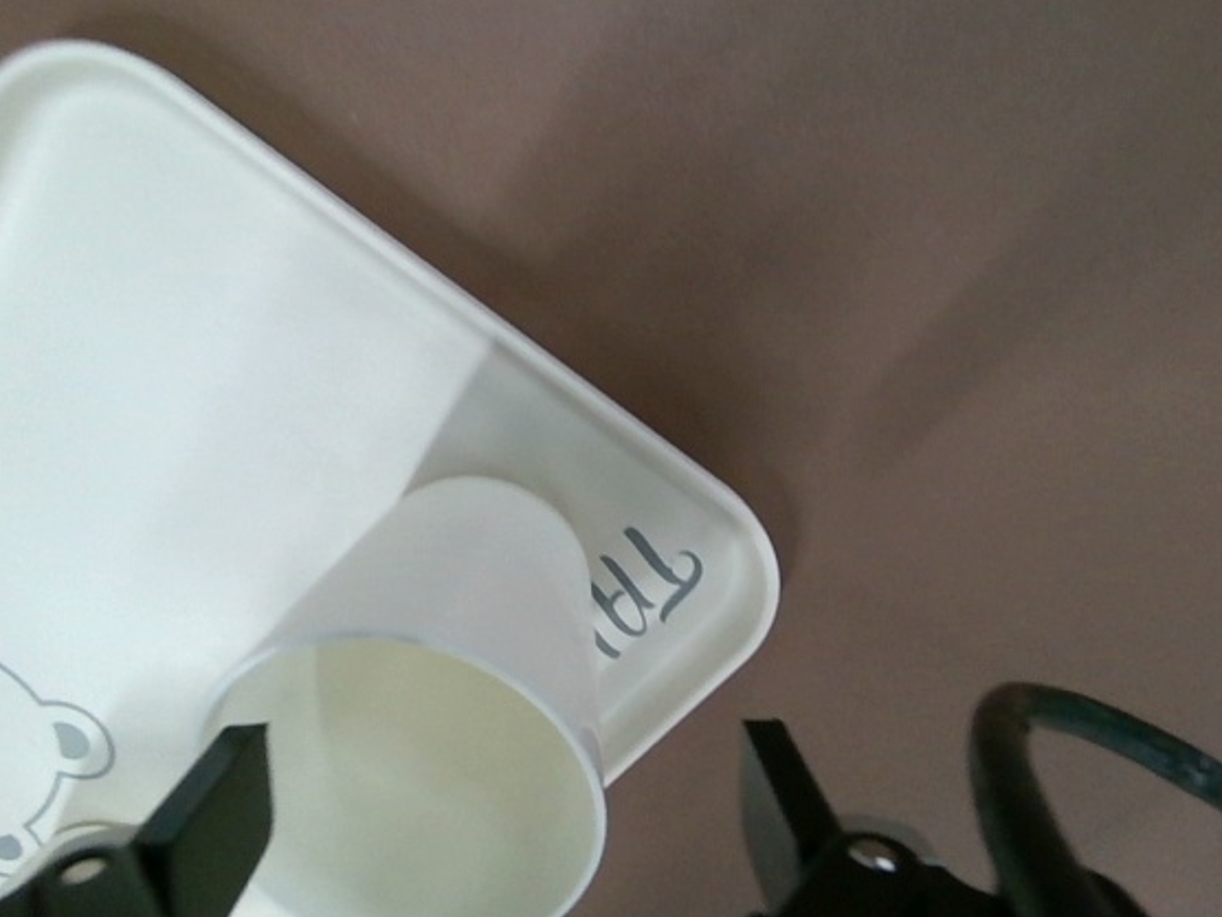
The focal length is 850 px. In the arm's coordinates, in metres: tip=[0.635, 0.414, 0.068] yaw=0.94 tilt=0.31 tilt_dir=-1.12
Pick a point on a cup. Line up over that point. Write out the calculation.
Cup: pixel (429, 755)
Going straight down, the gripper lands at: (518, 691)
Error right in the picture ≈ -0.018 m
Error up in the picture ≈ -0.014 m
Picture right, in the arm's axes = (cos(yaw), sin(yaw)) = (cos(0.94), sin(0.94)) = (0.590, 0.808)
Picture up, in the arm's axes = (-sin(yaw), cos(yaw)) = (-0.808, 0.590)
Move = error right × picture right + error up × picture up = -0.018 × (0.590, 0.808) + (-0.014) × (-0.808, 0.590) = (0.001, -0.023) m
Goal = tip + move = (0.635, 0.414) + (0.001, -0.023) = (0.636, 0.391) m
Length of the move = √(0.001² + (-0.023)²) = 0.023 m
Lined up before moving (within 0.02 m)? 0.023 ≥ 0.02, so no
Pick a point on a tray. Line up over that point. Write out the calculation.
Tray: pixel (139, 337)
Going straight down, the gripper lands at: (518, 691)
Error right in the picture ≈ -0.105 m
Error up in the picture ≈ 0.059 m
Picture right, in the arm's axes = (cos(yaw), sin(yaw)) = (cos(0.94), sin(0.94)) = (0.590, 0.808)
Picture up, in the arm's axes = (-sin(yaw), cos(yaw)) = (-0.808, 0.590)
Move = error right × picture right + error up × picture up = -0.105 × (0.590, 0.808) + 0.059 × (-0.808, 0.590) = (-0.110, -0.050) m
Goal = tip + move = (0.635, 0.414) + (-0.110, -0.050) = (0.525, 0.364) m
Length of the move = √((-0.110)² + (-0.050)²) = 0.121 m
Lined up before moving (within 0.02 m)? 0.121 ≥ 0.02, so no
